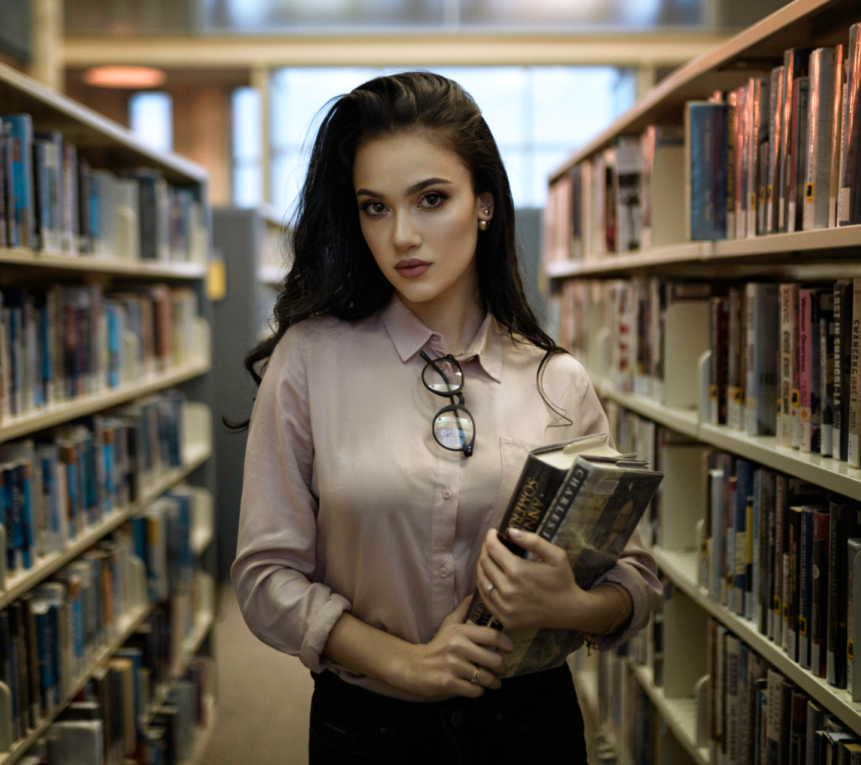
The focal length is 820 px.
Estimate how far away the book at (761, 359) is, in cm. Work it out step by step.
Edges: (762, 283), (761, 435)
True size: about 27.2 cm
Size in pixels = sqrt((762 - 761)^2 + (435 - 283)^2) = 152 px
Depth = focal length * true size / size in pixels = 820 * 27.2 / 152 = 146.7 cm
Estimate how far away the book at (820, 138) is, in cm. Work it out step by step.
Edges: (827, 48), (819, 228)
True size: about 26.0 cm
Size in pixels = sqrt((827 - 819)^2 + (228 - 48)^2) = 180 px
Depth = focal length * true size / size in pixels = 820 * 26.0 / 180 = 118.4 cm
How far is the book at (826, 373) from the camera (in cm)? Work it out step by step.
Edges: (827, 291), (826, 455)
True size: about 24.7 cm
Size in pixels = sqrt((827 - 826)^2 + (455 - 291)^2) = 164 px
Depth = focal length * true size / size in pixels = 820 * 24.7 / 164 = 123.5 cm
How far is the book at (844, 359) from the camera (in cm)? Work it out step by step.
Edges: (842, 280), (841, 460)
True size: about 26.0 cm
Size in pixels = sqrt((842 - 841)^2 + (460 - 280)^2) = 180 px
Depth = focal length * true size / size in pixels = 820 * 26.0 / 180 = 118.4 cm
